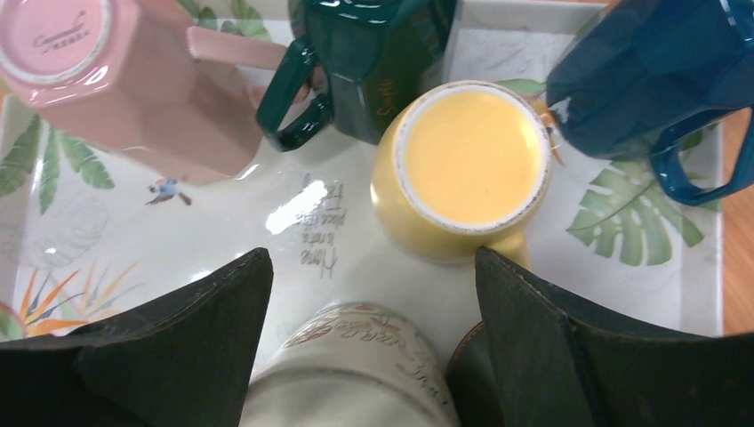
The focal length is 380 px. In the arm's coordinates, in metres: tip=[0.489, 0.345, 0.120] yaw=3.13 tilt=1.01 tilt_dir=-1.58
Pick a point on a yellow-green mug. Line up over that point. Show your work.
Yellow-green mug: at (464, 156)
Spot straight below the gripper: (366, 259)
Error right in the picture ≈ 0.039 m
Error up in the picture ≈ 0.035 m
Picture right, in the arm's axes = (cos(yaw), sin(yaw)) = (cos(3.13), sin(3.13)) = (-1.000, 0.012)
Picture up, in the arm's axes = (-sin(yaw), cos(yaw)) = (-0.012, -1.000)
Move = error right × picture right + error up × picture up = 0.039 × (-1.000, 0.012) + 0.035 × (-0.012, -1.000) = (-0.039, -0.035) m
Goal = tip + move = (0.489, 0.345) + (-0.039, -0.035) = (0.450, 0.310) m
Distance to move = √((-0.039)² + (-0.035)²) = 0.052 m
Lined up already (within 0.02 m)? 0.052 ≥ 0.02, so no
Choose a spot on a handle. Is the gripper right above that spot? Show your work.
Handle: at (289, 138)
Spot straight below the gripper: (366, 259)
Error right in the picture ≈ -0.040 m
Error up in the picture ≈ 0.066 m
Picture right, in the arm's axes = (cos(yaw), sin(yaw)) = (cos(3.13), sin(3.13)) = (-1.000, 0.012)
Picture up, in the arm's axes = (-sin(yaw), cos(yaw)) = (-0.012, -1.000)
Move = error right × picture right + error up × picture up = -0.040 × (-1.000, 0.012) + 0.066 × (-0.012, -1.000) = (0.039, -0.066) m
Goal = tip + move = (0.489, 0.345) + (0.039, -0.066) = (0.528, 0.279) m
Distance to move = √(0.039² + (-0.066)²) = 0.077 m
Lined up (within 0.02 m)? 0.077 ≥ 0.02, so no
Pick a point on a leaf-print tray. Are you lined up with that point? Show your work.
Leaf-print tray: at (114, 233)
Spot straight below the gripper: (366, 259)
Error right in the picture ≈ -0.166 m
Error up in the picture ≈ 0.018 m
Picture right, in the arm's axes = (cos(yaw), sin(yaw)) = (cos(3.13), sin(3.13)) = (-1.000, 0.012)
Picture up, in the arm's axes = (-sin(yaw), cos(yaw)) = (-0.012, -1.000)
Move = error right × picture right + error up × picture up = -0.166 × (-1.000, 0.012) + 0.018 × (-0.012, -1.000) = (0.166, -0.020) m
Goal = tip + move = (0.489, 0.345) + (0.166, -0.020) = (0.655, 0.325) m
Distance to move = √(0.166² + (-0.020)²) = 0.167 m
Lined up (within 0.02 m)? 0.167 ≥ 0.02, so no
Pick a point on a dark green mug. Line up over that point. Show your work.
Dark green mug: at (367, 46)
Spot straight below the gripper: (366, 259)
Error right in the picture ≈ 0.005 m
Error up in the picture ≈ 0.083 m
Picture right, in the arm's axes = (cos(yaw), sin(yaw)) = (cos(3.13), sin(3.13)) = (-1.000, 0.012)
Picture up, in the arm's axes = (-sin(yaw), cos(yaw)) = (-0.012, -1.000)
Move = error right × picture right + error up × picture up = 0.005 × (-1.000, 0.012) + 0.083 × (-0.012, -1.000) = (-0.006, -0.083) m
Goal = tip + move = (0.489, 0.345) + (-0.006, -0.083) = (0.483, 0.262) m
Distance to move = √((-0.006)² + (-0.083)²) = 0.083 m
Lined up already (within 0.02 m)? 0.083 ≥ 0.02, so no
